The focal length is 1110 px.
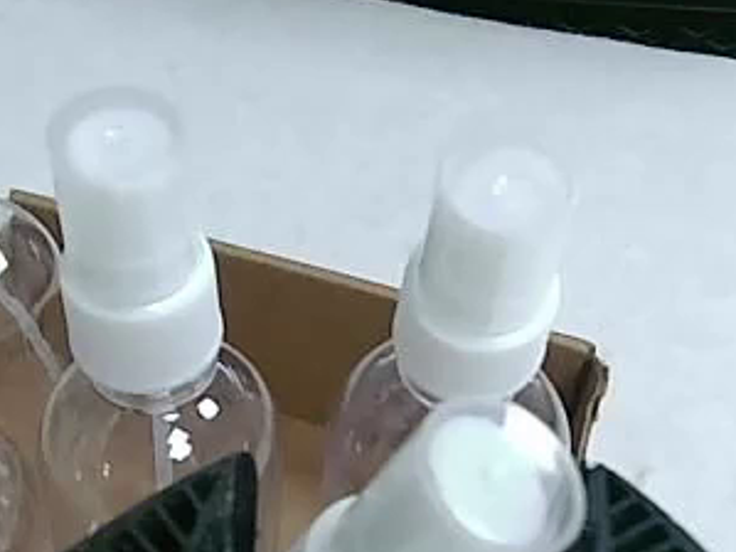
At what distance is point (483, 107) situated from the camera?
1.420 feet

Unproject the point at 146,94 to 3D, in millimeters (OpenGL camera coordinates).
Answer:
(-84, 69, -423)

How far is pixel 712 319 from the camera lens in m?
0.355

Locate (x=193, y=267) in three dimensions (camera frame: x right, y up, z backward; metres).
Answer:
(-0.026, 0.001, -0.161)

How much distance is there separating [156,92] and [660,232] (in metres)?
0.194

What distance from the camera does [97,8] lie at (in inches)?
18.39

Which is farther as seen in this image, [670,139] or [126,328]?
[670,139]

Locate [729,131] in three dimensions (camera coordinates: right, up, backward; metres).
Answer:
(0.138, 0.055, -0.431)

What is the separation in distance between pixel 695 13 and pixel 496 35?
22.7cm

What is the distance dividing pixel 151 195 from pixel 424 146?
275mm

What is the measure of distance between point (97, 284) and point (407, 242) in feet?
0.734

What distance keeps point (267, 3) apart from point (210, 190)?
0.130 meters

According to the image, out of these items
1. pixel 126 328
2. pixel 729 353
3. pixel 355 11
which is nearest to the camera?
pixel 126 328

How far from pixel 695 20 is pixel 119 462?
0.555 m

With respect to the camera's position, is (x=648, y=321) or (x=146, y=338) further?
(x=648, y=321)

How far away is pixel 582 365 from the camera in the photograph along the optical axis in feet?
0.850

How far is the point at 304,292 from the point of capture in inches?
10.85

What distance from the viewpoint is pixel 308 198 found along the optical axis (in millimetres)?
385

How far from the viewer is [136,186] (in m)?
0.142

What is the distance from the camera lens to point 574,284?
1.187ft

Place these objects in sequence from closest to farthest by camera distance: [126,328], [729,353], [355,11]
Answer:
[126,328] → [729,353] → [355,11]

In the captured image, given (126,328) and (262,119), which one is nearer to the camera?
(126,328)

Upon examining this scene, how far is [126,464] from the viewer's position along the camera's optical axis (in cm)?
18.1
